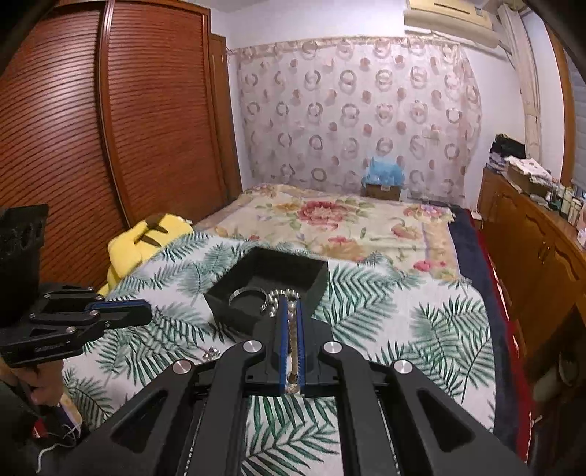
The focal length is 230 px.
**Quick one: pixel (324, 395) nearer the lens than pixel (394, 247)? Write 1 for yes and 0 for no.**
1

**Depth-wise, pixel (315, 357) or pixel (355, 65): which comes first?**
Pixel (315, 357).

**Find the distance between pixel (278, 56) and the camera. Measure in feet.**
Approximately 5.2 ft.

**Work out how far pixel (358, 88) is from the camera's viewpoint. Measure in feet.**
Approximately 5.1 ft.

**If I'm looking through this camera, how far away is pixel (395, 68) (feet)?**
Approximately 4.3 ft.

**what is distance between pixel (358, 88) and pixel (395, 68)
Measure in feet.**
Approximately 1.4 ft.

